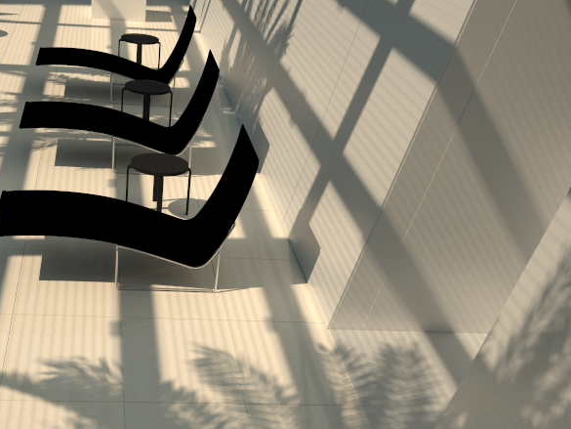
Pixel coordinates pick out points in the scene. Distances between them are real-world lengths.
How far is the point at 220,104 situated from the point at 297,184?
4.09 m

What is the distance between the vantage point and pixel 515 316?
14.5ft

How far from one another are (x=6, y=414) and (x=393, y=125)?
3493 millimetres

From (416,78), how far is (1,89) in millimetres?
7031

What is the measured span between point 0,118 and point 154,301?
15.7ft

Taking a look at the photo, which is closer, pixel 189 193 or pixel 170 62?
pixel 189 193

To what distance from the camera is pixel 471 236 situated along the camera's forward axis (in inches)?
262

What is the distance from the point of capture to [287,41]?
10.2m

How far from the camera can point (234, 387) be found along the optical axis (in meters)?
5.81

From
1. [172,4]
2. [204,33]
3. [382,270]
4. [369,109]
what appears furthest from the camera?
[172,4]

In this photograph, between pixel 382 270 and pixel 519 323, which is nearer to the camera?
pixel 519 323

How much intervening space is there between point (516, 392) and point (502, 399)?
119 mm

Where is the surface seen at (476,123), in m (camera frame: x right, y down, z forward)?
(1.32, -0.61, 6.29)

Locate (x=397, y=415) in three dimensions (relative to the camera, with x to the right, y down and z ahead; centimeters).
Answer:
(77, 137, 577)

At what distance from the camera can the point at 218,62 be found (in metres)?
14.0

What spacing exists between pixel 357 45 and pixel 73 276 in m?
3.18

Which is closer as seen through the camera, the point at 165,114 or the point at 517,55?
the point at 517,55

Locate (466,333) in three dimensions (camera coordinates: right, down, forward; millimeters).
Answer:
(1463, 970, 6994)

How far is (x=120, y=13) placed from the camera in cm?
1649

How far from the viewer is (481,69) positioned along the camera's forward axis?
614cm

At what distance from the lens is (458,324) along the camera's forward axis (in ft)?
22.8

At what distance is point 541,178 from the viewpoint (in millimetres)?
6558

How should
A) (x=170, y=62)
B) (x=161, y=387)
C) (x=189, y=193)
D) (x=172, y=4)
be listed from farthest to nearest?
(x=172, y=4)
(x=170, y=62)
(x=189, y=193)
(x=161, y=387)
